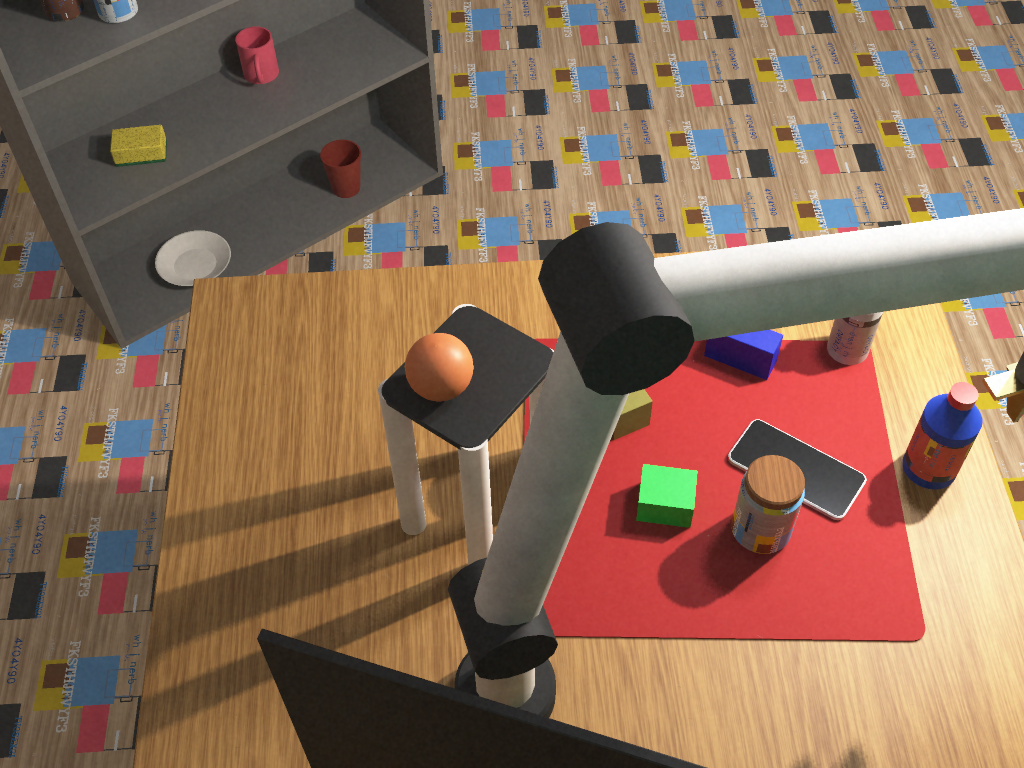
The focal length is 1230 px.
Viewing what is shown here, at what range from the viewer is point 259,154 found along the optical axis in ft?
8.80

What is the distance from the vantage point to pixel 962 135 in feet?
9.21

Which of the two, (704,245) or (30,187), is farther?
(704,245)

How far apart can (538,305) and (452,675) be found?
1.743ft

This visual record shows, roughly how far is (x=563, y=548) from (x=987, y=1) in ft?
8.53

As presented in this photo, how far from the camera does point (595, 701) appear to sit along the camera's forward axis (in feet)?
4.30

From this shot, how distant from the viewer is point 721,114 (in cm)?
286.0

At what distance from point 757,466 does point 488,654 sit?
1.326 ft

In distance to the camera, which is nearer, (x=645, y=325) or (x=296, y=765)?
(x=645, y=325)

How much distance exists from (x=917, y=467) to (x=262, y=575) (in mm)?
771

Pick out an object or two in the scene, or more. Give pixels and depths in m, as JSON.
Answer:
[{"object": "ball", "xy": [439, 367], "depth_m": 1.168}, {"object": "phone", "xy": [817, 466], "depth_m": 1.471}]

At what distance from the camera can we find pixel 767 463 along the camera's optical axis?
4.438 feet

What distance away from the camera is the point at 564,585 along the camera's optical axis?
1391 millimetres

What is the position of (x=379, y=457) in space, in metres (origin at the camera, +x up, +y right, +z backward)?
(-0.090, -0.161, -1.501)

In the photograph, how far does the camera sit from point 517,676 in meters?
1.21

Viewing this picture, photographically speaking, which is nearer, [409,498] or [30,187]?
[409,498]

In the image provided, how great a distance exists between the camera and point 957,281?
89.7cm

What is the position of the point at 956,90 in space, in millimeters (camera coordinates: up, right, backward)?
(690, 1045, -2898)
